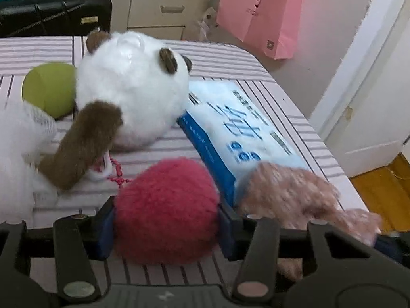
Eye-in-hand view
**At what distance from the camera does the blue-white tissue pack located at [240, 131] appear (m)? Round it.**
0.21 meters

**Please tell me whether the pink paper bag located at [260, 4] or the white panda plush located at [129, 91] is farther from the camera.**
the pink paper bag

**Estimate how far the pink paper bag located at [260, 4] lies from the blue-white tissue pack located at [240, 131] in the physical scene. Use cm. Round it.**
72 centimeters

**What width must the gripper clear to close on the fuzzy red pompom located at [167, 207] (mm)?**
46 millimeters

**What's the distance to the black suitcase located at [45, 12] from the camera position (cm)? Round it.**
65 centimeters

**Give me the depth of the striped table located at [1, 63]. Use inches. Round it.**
9 inches

